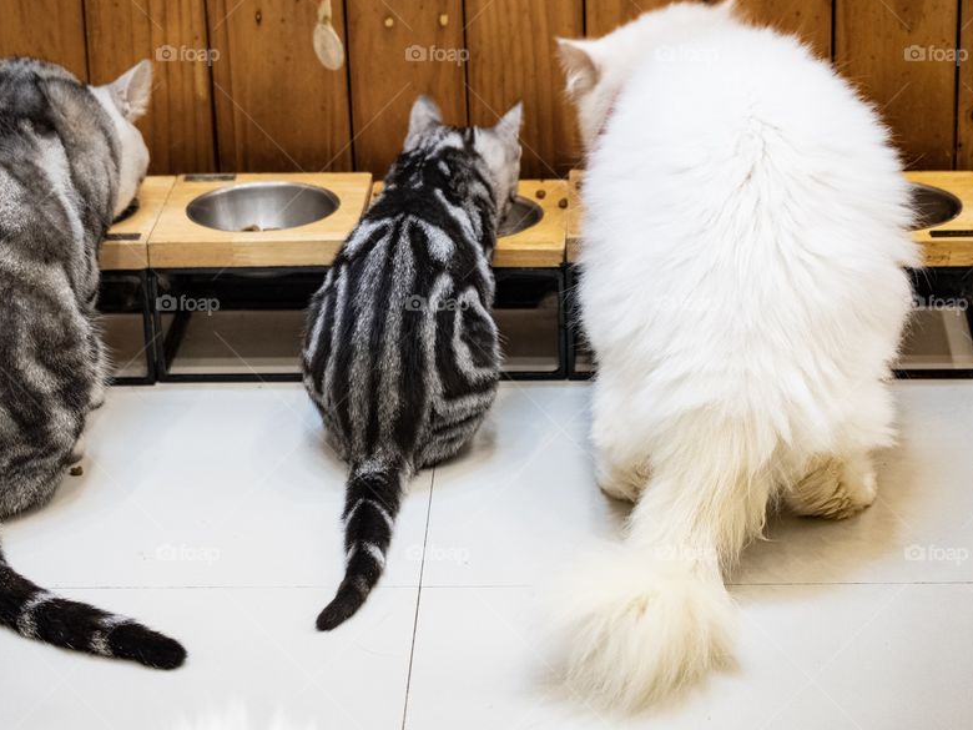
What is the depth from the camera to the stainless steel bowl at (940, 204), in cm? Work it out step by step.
Opposite edges: (913, 206), (962, 206)
True span across the view ≈ 12.3 cm
Span in pixels = 962 - 913 = 49 px
Focal length ≈ 1470 px
Depth = focal length · true span / span in pixels = 1470 · 12.3 / 49 = 369.0 cm
